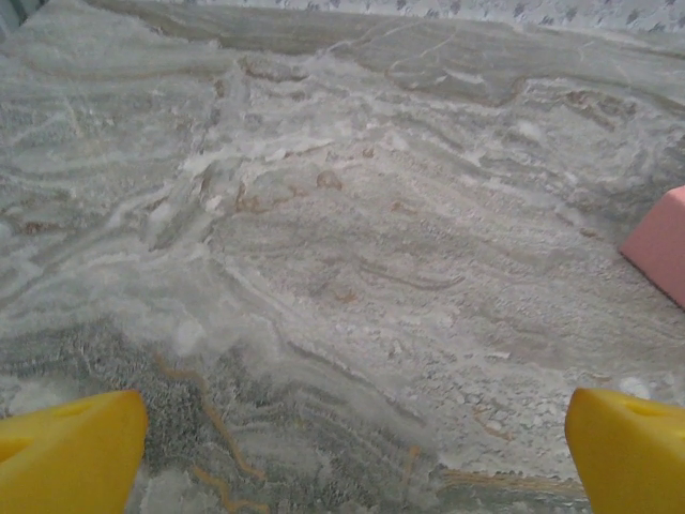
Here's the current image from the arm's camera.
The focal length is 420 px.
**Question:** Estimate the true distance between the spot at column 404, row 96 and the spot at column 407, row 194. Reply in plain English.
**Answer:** The estimated distance from the spot at column 407, row 194 to the spot at column 404, row 96 is 9.7 cm.

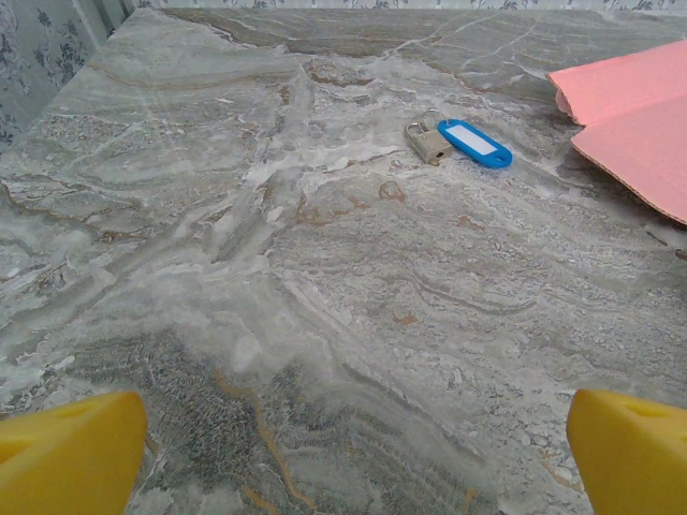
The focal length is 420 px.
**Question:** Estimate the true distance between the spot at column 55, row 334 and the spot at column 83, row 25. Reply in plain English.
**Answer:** The estimated distance from the spot at column 83, row 25 to the spot at column 55, row 334 is 34.2 cm.

